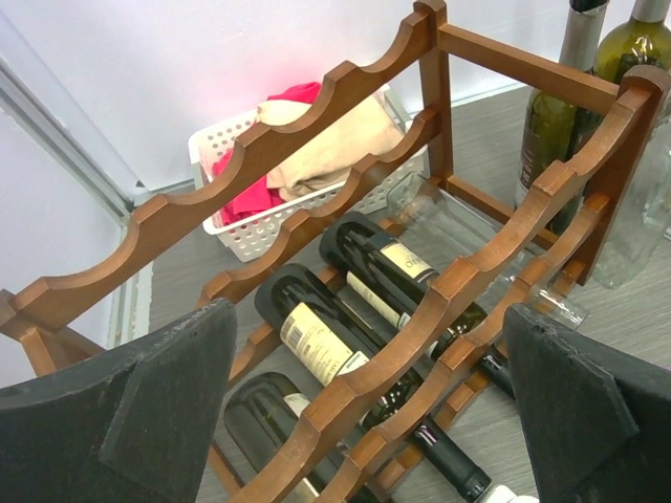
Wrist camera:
Operator: depth of pixel (452,309)
Round it.
Robot: Close to 25 cm.
Operator: Of pixel (613,68) and pixel (254,90), which one is farther from the camera?
Robot: Pixel (254,90) is the more distant one.
Operator: I need the actual distance from pixel (109,155) to pixel (613,68), not the on-screen one. Round it.
Robot: Straight line: 68 cm.
Operator: Looking at this photo, is pixel (390,67) or pixel (109,155) farther from where the picture was taken?
Robot: Pixel (109,155), I'd say.
Operator: Taking depth into account, what's the distance between pixel (309,87) and pixel (390,67)? Round it.
Robot: roughly 28 cm
Operator: Work out which of pixel (309,87) and pixel (644,90) is closer to the camera.
Robot: Pixel (644,90), I think.
Operator: If you stretched a string from pixel (254,90) straight to pixel (452,309), how long would it be? Round it.
Robot: Just about 54 cm.
